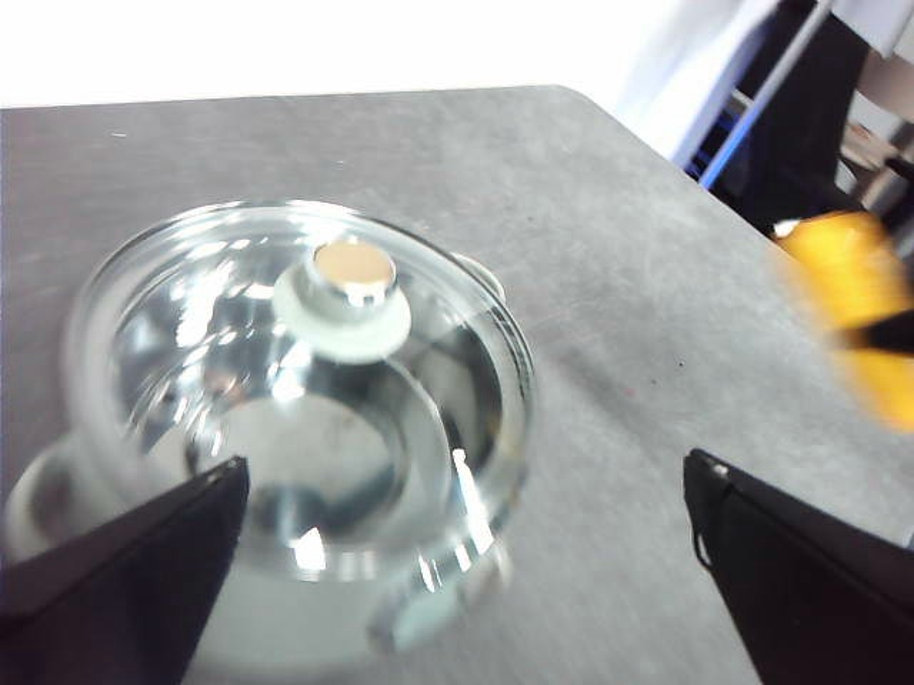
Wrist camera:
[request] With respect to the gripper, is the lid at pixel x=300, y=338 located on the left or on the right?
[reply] left
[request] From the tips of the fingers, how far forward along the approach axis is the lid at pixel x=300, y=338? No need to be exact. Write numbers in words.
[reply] seven inches
